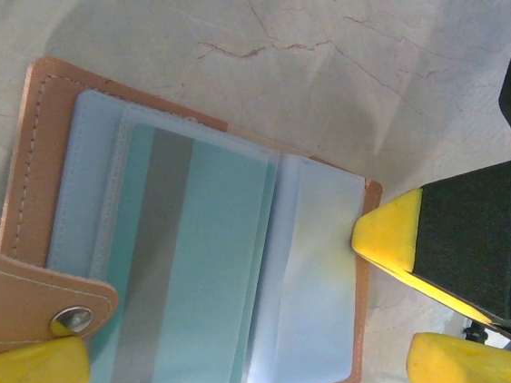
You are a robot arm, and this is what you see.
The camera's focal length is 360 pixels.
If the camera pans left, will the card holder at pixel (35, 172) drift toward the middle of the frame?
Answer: yes
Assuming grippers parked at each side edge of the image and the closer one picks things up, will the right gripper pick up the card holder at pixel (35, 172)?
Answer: no
